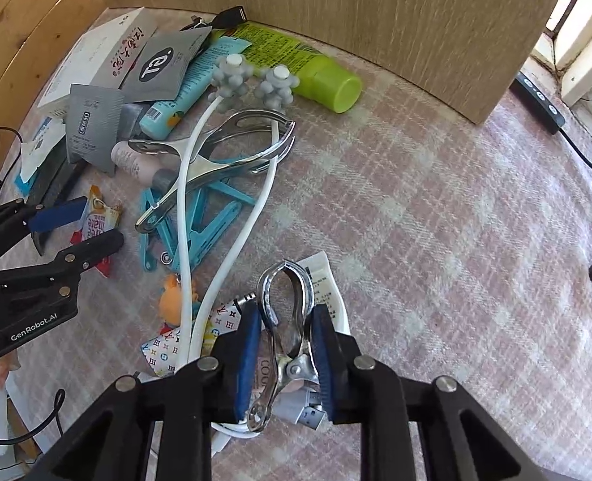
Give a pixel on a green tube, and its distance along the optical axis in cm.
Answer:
[303,66], 14.5 cm

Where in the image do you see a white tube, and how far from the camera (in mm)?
(325, 281), 145 mm

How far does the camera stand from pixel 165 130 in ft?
0.552

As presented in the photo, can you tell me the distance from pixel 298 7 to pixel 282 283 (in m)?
0.191

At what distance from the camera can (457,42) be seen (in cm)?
10.4

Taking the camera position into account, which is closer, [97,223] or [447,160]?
[447,160]

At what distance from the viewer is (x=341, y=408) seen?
0.211ft

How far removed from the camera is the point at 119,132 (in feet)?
0.550

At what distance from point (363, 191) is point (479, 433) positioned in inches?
5.21

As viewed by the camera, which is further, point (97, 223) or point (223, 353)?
point (97, 223)

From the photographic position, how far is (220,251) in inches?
6.34

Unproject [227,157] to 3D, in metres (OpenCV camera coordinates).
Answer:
(-0.044, -0.054, 0.169)

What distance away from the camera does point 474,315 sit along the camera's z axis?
13.3 centimetres

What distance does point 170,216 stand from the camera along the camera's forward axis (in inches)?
6.46

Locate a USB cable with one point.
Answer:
(307, 407)

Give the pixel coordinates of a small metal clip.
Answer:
[285, 322]

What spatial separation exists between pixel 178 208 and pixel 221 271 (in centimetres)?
4.0

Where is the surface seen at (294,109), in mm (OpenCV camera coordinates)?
(0, -86, 166)

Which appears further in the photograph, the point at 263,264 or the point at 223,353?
the point at 263,264

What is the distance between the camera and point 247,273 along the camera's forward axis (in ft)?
0.516

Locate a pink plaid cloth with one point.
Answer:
[442, 232]

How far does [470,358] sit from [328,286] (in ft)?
0.327

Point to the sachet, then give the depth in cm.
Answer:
[99,223], 17.2 cm
